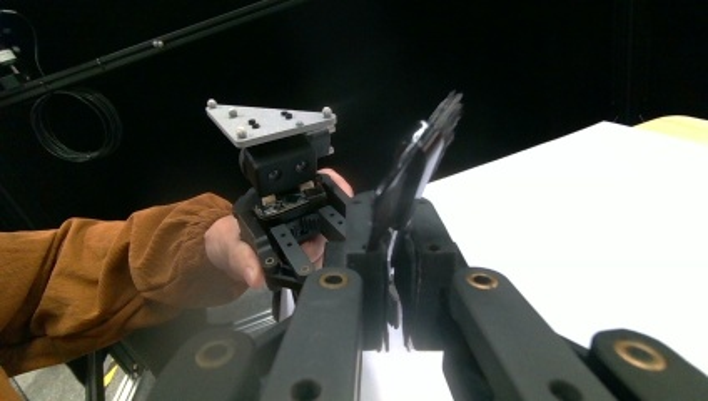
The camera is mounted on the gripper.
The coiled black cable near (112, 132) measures 26.8 cm across.
